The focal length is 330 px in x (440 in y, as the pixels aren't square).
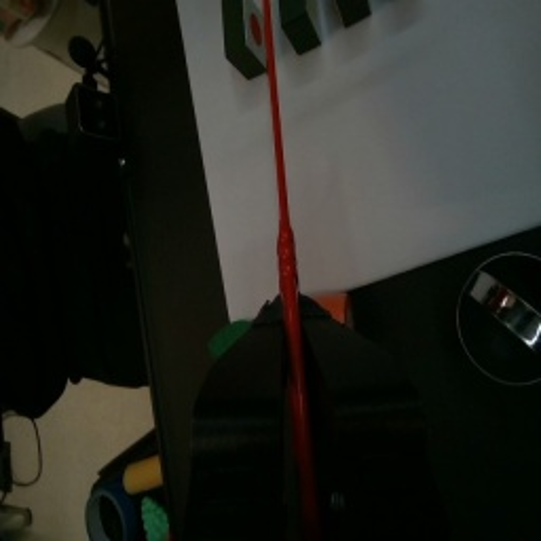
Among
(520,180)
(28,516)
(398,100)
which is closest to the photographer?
(520,180)

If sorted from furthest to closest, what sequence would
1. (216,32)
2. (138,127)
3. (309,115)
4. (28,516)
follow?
(28,516) → (138,127) → (216,32) → (309,115)

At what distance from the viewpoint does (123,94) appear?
372mm

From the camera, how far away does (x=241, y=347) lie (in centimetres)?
9.6

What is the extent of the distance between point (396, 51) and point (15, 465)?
2148mm

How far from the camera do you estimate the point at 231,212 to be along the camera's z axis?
0.30 m

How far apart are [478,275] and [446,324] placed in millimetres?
31

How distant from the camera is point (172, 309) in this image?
0.33 m

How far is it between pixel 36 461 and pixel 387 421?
199.7cm

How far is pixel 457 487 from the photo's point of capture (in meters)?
0.22

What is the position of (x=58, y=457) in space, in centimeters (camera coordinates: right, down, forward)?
(-97.5, 63.4, 148.6)

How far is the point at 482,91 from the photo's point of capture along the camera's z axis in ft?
0.70

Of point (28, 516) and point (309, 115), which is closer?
point (309, 115)

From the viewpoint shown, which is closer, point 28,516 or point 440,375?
point 440,375

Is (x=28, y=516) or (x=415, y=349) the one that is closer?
(x=415, y=349)

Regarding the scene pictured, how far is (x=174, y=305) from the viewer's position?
332 millimetres

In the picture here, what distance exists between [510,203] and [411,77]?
0.09m

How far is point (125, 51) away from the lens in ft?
1.22

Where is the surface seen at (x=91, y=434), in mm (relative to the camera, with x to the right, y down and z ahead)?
(-764, 516, 1384)

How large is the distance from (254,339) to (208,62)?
27.7 cm

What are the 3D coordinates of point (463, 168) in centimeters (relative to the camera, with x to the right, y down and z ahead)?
(12.6, -5.1, 21.7)

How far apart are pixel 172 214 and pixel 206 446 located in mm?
288

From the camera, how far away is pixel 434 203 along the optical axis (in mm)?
224
